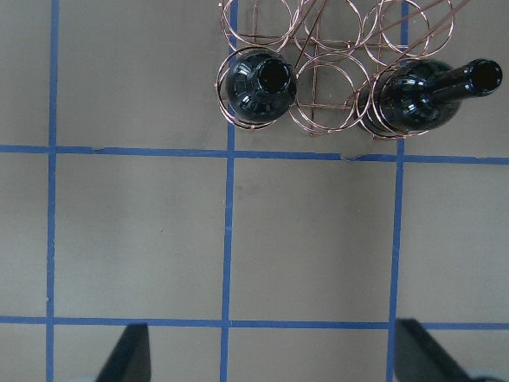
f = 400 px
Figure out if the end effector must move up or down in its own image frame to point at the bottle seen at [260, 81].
up
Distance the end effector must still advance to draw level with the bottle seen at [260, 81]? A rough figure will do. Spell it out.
fifteen centimetres
